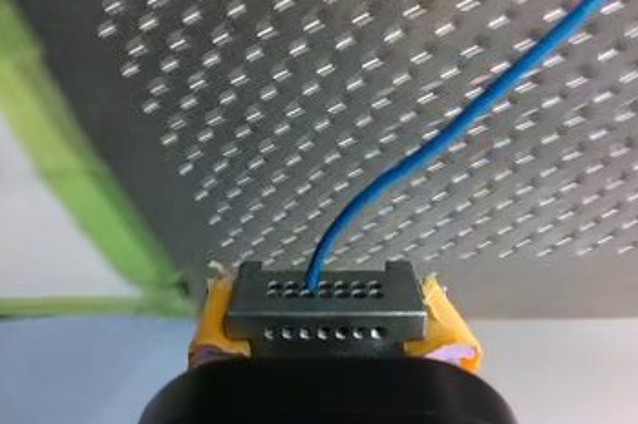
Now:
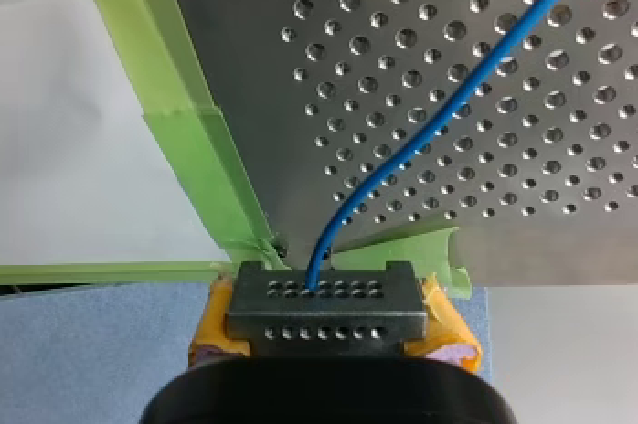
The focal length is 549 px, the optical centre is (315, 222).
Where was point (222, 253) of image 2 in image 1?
[131, 289]
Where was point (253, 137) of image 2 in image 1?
[140, 191]
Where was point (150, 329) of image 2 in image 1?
[74, 361]
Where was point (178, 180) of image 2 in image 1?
[78, 227]
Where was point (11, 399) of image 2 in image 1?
out of view
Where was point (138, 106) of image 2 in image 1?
[30, 164]
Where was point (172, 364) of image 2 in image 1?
[97, 394]
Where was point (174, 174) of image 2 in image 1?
[74, 222]
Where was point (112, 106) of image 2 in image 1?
[6, 163]
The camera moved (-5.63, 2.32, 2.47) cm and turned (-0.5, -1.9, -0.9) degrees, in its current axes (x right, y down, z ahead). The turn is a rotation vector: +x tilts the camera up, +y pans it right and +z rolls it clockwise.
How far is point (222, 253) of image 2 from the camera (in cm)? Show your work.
Same point in image 1: (131, 289)
Lens distortion: small
Without the rotation = (131, 289) rotated by (0.5, 1.9, 0.9) degrees = (150, 281)
Parallax in x = 150 - 222 = -72 px
Pixels from centre = 150 - 315 = -165 px
Depth = (focal length * move right - pixels from centre * move ahead) / parallax = (549 * (-5.63) - (-165) * 2.47) / (-72) = (-3090.87 - (-407.55)) / (-72) = -2683.32 / (-72) = 37.3 cm
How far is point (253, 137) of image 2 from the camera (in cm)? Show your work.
Same point in image 1: (140, 191)
Lens distortion: small
Without the rotation = (140, 191) rotated by (0.5, 1.9, 0.9) degrees = (160, 184)
Parallax in x = 160 - 253 = -93 px
Pixels from centre = 160 - 315 = -155 px
Depth = (focal length * move right - pixels from centre * move ahead) / parallax = (549 * (-5.63) - (-155) * 2.47) / (-93) = (-3090.87 - (-382.85)) / (-93) = -2708.02 / (-93) = 29.1 cm
